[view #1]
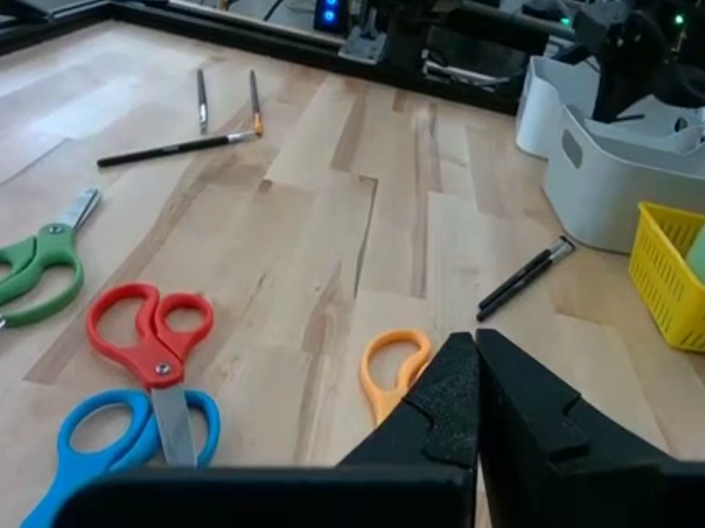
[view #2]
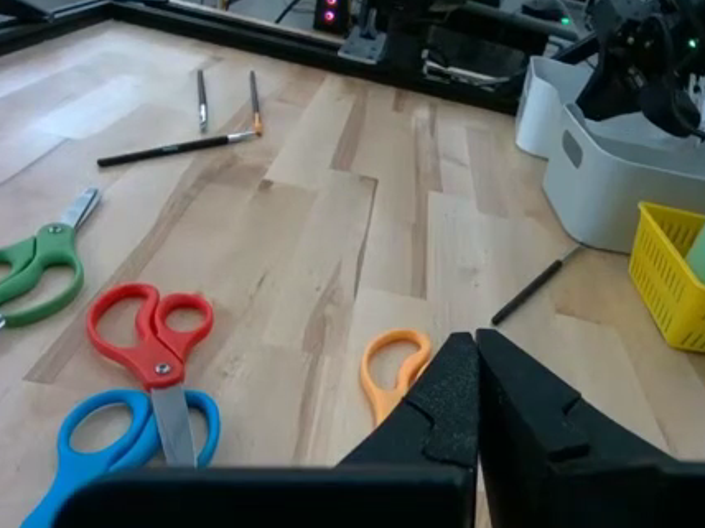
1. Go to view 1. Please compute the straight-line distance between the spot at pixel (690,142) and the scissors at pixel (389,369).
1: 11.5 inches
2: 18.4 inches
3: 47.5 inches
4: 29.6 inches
2
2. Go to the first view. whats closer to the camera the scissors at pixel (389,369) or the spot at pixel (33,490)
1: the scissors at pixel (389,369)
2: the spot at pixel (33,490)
2
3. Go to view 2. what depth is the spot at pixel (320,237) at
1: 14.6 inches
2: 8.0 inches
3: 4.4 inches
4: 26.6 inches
1
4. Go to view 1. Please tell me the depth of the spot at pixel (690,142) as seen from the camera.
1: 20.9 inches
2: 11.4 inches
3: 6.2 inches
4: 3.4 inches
1
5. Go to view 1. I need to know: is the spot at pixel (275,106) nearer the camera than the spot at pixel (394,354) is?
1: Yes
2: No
2
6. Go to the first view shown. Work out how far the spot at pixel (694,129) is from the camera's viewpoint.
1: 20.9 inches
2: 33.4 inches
1
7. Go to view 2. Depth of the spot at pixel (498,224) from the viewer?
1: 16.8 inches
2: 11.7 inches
1
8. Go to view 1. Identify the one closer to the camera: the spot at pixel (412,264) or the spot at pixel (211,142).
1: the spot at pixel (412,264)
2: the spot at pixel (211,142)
1
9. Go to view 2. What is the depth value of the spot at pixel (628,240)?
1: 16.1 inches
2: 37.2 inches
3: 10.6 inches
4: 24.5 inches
1
